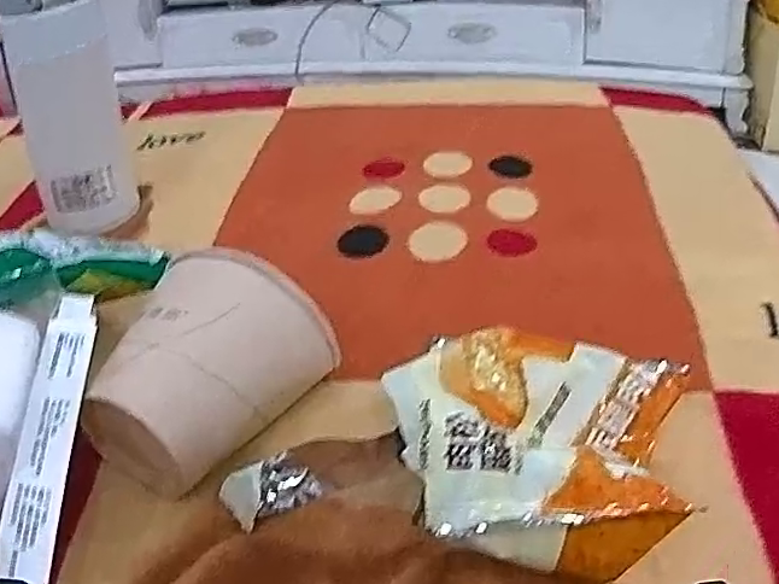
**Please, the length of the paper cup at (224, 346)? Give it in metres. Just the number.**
0.102

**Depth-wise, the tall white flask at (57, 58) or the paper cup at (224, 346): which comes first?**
paper cup

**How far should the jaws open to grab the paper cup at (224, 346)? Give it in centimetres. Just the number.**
6.7

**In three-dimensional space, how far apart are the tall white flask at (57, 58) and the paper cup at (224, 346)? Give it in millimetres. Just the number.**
235

